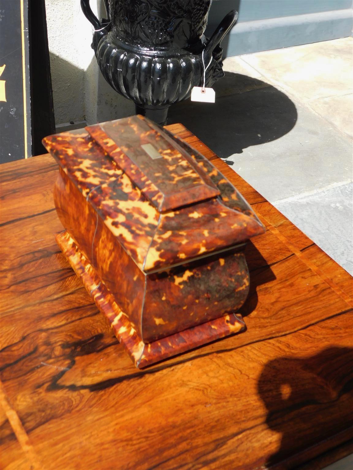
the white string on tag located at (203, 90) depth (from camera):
0.943 m
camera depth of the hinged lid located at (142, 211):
0.607 m
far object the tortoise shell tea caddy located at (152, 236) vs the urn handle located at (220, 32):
the urn handle
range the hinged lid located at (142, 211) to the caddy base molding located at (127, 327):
0.114 m
